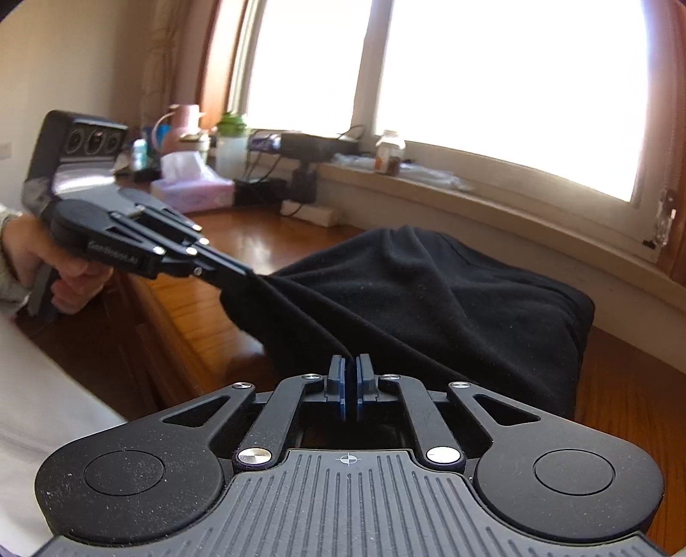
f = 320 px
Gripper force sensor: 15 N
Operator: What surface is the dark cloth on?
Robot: It is on a brown wooden desk by a window.
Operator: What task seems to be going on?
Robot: Handling a black cloth with two grippers
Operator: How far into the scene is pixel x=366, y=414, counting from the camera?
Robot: 9.7 centimeters.
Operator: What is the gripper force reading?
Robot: 15 N
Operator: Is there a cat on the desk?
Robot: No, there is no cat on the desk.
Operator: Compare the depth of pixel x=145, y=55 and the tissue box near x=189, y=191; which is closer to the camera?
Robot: The tissue box near x=189, y=191.
